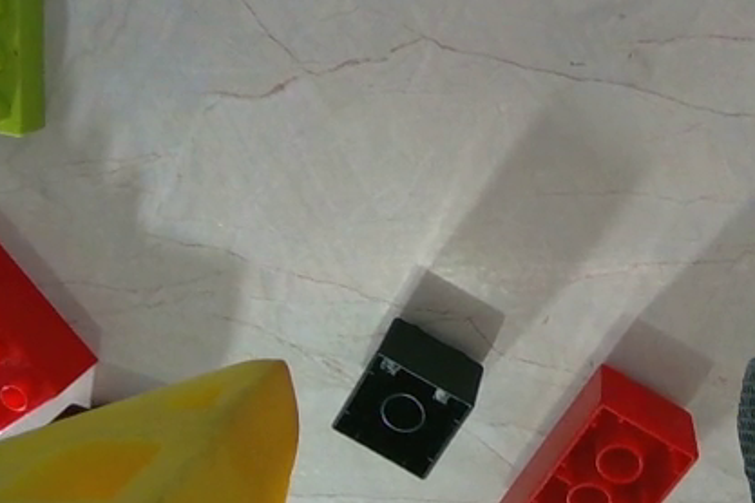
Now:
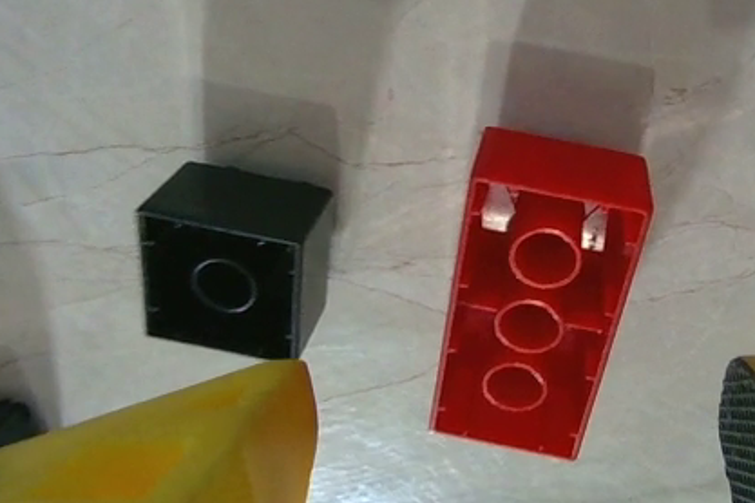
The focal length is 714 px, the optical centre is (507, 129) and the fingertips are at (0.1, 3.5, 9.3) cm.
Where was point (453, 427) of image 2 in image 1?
out of view
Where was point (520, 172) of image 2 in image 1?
[626, 408]
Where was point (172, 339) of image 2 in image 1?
[351, 437]
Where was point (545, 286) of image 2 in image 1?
[612, 480]
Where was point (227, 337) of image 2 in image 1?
[387, 446]
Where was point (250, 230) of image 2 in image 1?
[435, 382]
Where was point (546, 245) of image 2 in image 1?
[622, 455]
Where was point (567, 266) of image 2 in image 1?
[631, 472]
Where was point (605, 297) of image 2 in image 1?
[642, 498]
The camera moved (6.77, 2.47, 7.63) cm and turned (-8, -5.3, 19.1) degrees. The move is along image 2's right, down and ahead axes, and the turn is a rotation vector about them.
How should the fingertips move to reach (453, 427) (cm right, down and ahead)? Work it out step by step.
Same point in image 1: out of view, so can't triangulate
Estimated depth ≈ 14.8 cm
Right of the camera = (x − centre x) × depth / focal length = (453 − 507) × 14.8 / 714 = -1.1 cm
Down from the camera = (y − centre y) × depth / focal length = (427 − 129) × 14.8 / 714 = 6.2 cm
Offset = (right, down, depth) − fingertips = (-1.1, 6.2, 14.8) − (0.1, 3.5, 9.3) = (-1.2, 2.7, 5.5) cm
Between the fingers? no
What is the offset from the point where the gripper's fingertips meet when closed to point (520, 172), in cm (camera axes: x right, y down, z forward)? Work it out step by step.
Same point in image 1: (626, 408)
Lens distortion: small
Without the rotation = (626, 408) rotated by (8, 5.3, -19.1) degrees = (756, 242)
Disparity in x = 756 − 520 = 236 px
Pixels from centre = 756 − 507 = 249 px
Depth = (focal length × move right − pixels from centre × move ahead) / disparity = (714 × 6.77 − 249 × 7.63) / 236 = (4833.78 − 1899.87) / 236 = 2933.91 / 236 = 12.4 cm
Right of the camera = (x − centre x) × depth / focal length = (520 − 507) × 12.4 / 714 = 0.2 cm
Down from the camera = (y − centre y) × depth / focal length = (172 − 129) × 12.4 / 714 = 0.7 cm
Offset = (right, down, depth) − fingertips = (0.2, 0.7, 12.4) − (0.1, 3.5, 9.3) = (0.1, -2.8, 3.1) cm
Between the fingers? no
